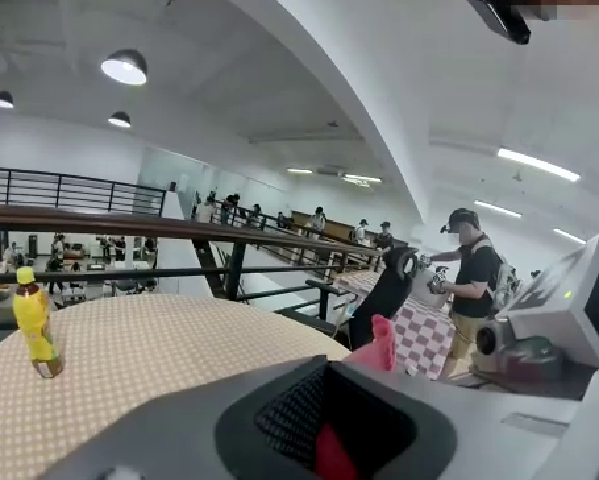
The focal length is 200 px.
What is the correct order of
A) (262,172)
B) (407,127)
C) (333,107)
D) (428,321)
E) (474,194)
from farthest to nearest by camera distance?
(262,172) > (474,194) > (333,107) > (407,127) > (428,321)

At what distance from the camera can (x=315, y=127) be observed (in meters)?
5.70

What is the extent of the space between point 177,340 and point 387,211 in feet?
26.17

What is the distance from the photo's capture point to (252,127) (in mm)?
6762

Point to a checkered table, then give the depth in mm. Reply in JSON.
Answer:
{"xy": [427, 323], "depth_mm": 1248}

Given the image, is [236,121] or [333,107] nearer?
[333,107]

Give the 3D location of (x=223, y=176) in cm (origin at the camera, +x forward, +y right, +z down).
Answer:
(770.5, -305.3, -255.6)

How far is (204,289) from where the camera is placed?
12.844 ft

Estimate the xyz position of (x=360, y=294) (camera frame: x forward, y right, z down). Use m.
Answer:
(1.591, 0.513, 0.466)

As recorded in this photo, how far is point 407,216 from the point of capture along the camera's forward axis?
22.905ft

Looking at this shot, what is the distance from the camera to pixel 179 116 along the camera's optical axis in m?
5.60

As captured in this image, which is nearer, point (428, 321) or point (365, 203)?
point (428, 321)

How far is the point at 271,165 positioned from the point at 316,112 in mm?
4147

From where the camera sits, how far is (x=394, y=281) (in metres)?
1.00

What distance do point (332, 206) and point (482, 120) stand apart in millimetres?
6116

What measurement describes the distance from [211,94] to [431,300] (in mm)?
7052

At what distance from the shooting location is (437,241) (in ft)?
20.82

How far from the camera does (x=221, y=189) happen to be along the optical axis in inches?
304.37
